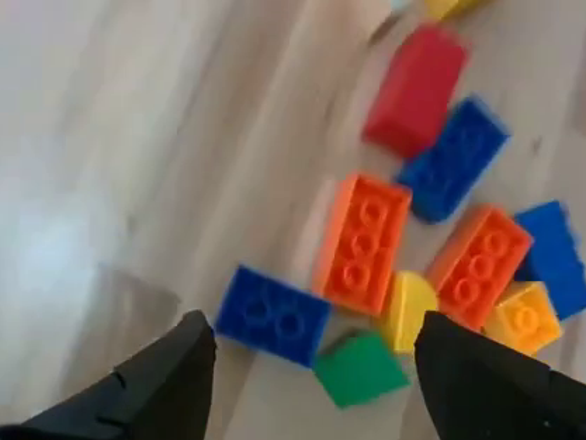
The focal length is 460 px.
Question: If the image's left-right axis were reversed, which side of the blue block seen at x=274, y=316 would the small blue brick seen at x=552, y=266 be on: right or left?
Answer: left

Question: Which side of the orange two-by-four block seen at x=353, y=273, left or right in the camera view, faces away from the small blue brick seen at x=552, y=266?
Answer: left

